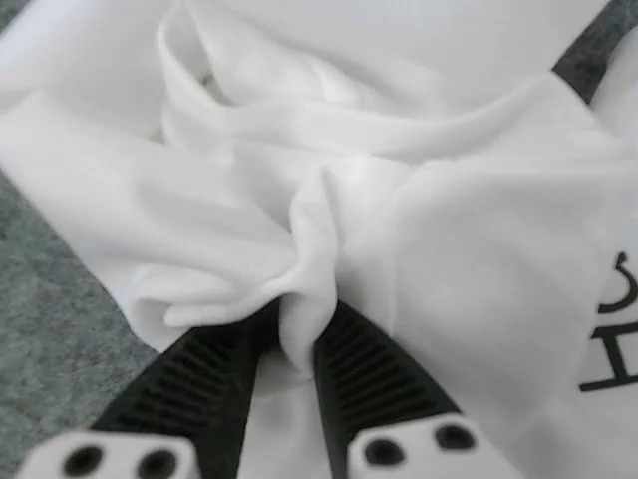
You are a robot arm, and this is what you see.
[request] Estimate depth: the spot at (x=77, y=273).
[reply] 11.7 centimetres
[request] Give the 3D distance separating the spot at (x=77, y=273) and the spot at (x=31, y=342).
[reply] 2.3 centimetres
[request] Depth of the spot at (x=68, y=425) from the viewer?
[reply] 12.6 centimetres
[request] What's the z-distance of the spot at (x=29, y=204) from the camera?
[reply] 11.3 centimetres
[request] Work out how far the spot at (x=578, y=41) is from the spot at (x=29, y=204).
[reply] 14.3 centimetres
